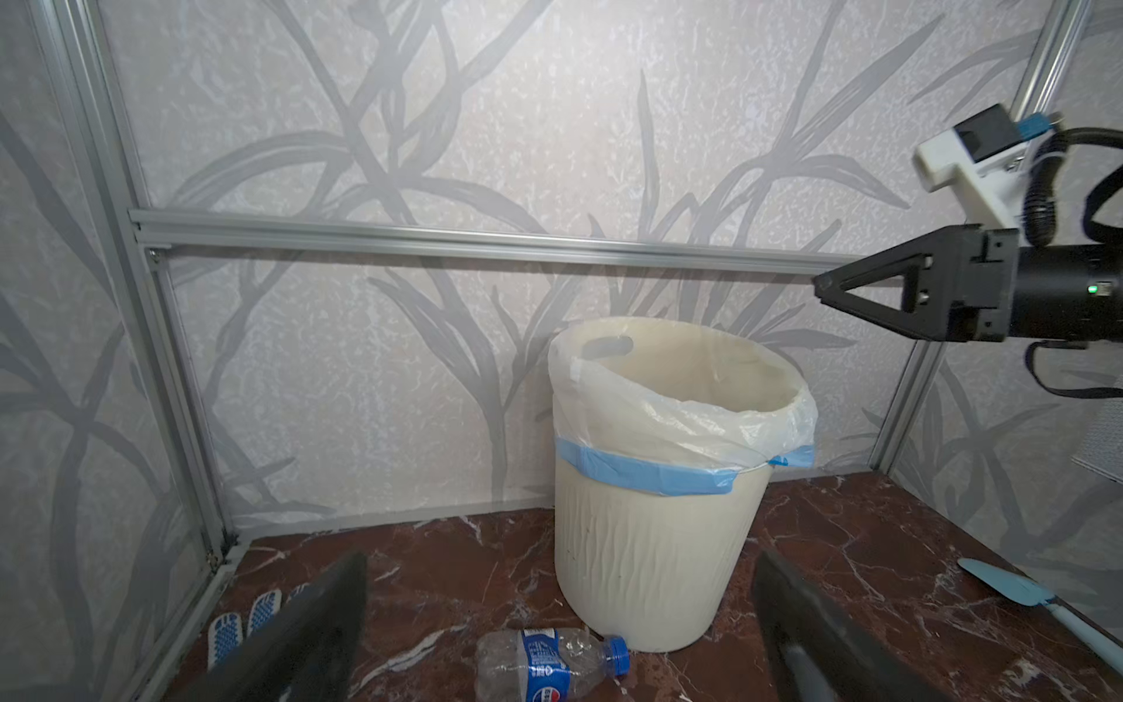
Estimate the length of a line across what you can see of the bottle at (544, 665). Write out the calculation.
True span ≈ 15.7 cm
Edges: (476, 665), (629, 665)
Span in the image = 629 - 476 = 153 px
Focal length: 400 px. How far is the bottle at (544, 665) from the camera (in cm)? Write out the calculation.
Depth = focal length * true span / span in the image = 400 * 15.7 / 153 = 41.0 cm
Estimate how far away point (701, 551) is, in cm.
38.2
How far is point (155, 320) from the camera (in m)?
0.437
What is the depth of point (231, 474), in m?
0.541
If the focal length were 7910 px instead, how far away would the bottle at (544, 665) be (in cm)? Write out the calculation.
Depth = focal length * true span / span in the image = 7910 * 15.7 / 153 = 811.7 cm
